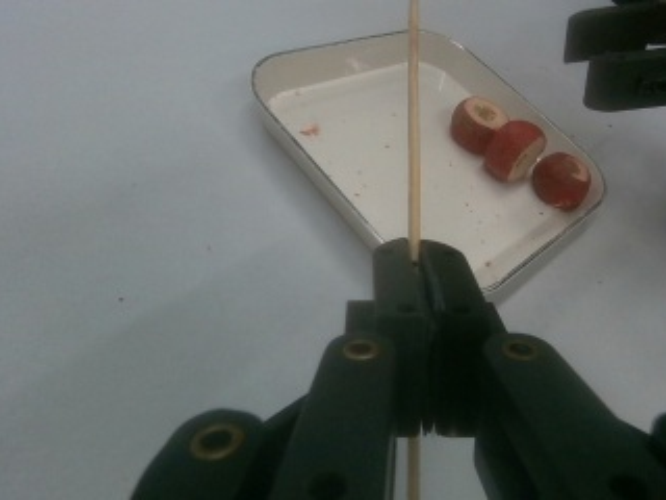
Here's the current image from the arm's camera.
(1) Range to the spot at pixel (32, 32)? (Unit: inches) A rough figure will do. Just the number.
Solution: 8
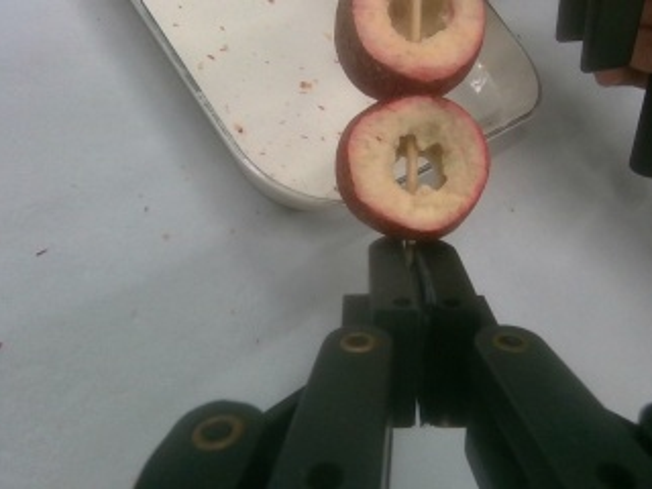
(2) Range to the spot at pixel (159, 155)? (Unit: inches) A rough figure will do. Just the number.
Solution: 5
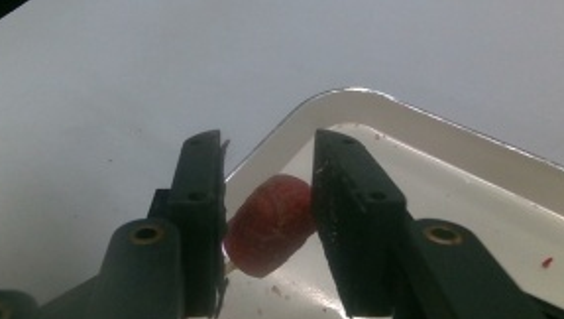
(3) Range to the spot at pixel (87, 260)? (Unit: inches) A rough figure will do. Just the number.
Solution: 8
